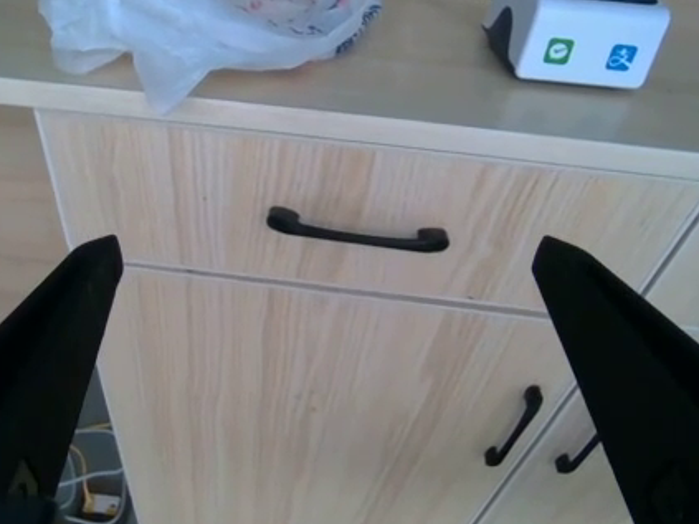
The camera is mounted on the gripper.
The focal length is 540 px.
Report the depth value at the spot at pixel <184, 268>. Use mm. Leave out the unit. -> 449
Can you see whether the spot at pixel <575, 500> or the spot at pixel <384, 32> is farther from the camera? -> spot at pixel <575, 500>
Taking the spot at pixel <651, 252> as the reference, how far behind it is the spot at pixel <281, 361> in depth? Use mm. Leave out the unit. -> 90
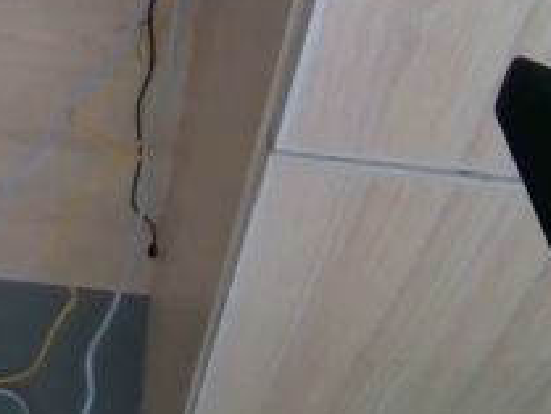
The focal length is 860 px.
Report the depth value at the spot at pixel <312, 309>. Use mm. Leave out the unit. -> 565
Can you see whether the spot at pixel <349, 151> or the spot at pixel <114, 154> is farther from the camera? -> spot at pixel <114, 154>
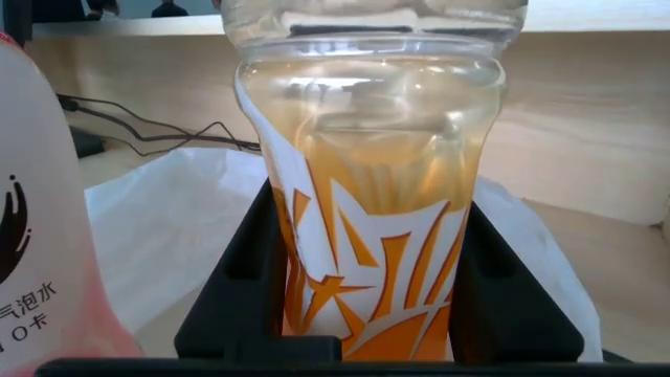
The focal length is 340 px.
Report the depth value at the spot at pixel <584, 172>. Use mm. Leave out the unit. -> 315
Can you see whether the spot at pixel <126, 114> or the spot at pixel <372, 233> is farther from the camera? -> spot at pixel <126, 114>
